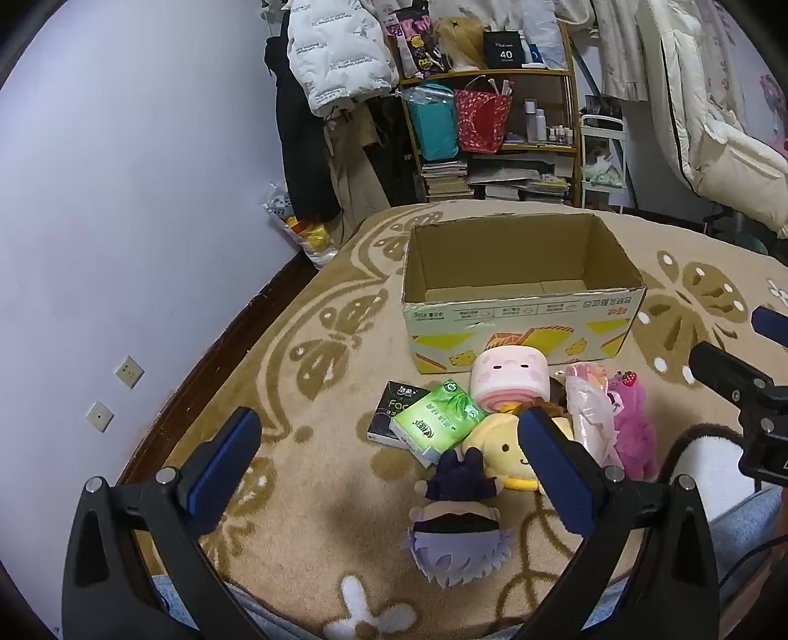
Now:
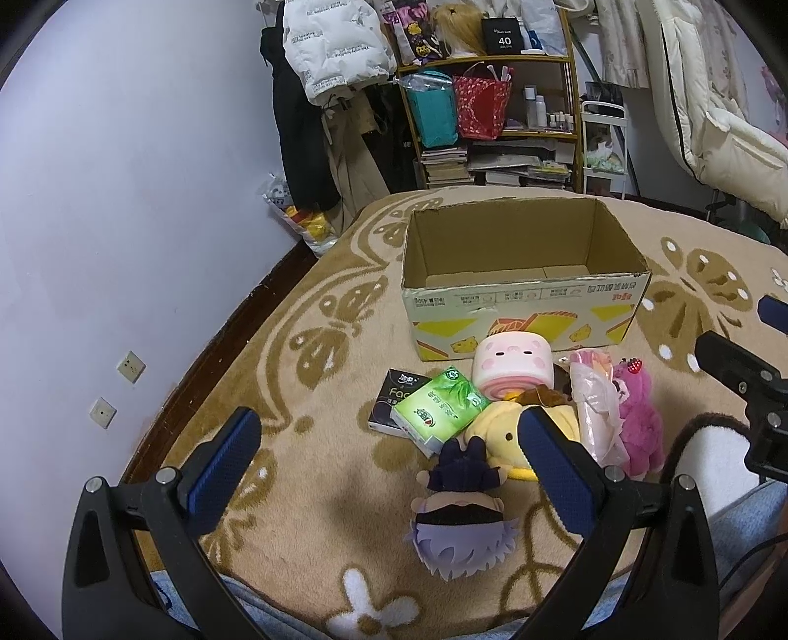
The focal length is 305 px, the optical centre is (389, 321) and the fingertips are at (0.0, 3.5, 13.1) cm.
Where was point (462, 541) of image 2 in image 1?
[458, 549]
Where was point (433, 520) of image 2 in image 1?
[430, 528]
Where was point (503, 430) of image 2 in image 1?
[499, 442]
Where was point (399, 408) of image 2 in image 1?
[398, 419]
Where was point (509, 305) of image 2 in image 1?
[506, 320]
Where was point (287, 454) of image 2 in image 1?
[286, 462]
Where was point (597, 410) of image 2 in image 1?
[592, 422]
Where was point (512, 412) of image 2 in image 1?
[509, 424]
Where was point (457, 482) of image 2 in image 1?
[454, 492]
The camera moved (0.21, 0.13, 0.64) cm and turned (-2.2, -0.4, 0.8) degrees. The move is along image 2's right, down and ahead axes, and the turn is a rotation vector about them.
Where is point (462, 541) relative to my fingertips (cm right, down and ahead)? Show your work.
In image 1: (458, 549)
Lens distortion: too large to triangulate
Depth ≈ 16.8 cm
Right of the camera ≈ 5.1 cm
Down from the camera ≈ 15.4 cm
Offset = (right, down, depth) − fingertips = (5.1, 15.4, 16.8) − (0.0, 3.5, 13.1) = (5.1, 11.9, 3.7) cm
Would the fingertips close on that exact spot? no
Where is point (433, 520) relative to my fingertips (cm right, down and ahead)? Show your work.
In image 1: (430, 528)
Lens distortion: too large to triangulate
Depth ≈ 18.7 cm
Right of the camera ≈ 3.2 cm
Down from the camera ≈ 14.6 cm
Offset = (right, down, depth) − fingertips = (3.2, 14.6, 18.7) − (0.0, 3.5, 13.1) = (3.2, 11.1, 5.6) cm
Would the fingertips close on that exact spot? no
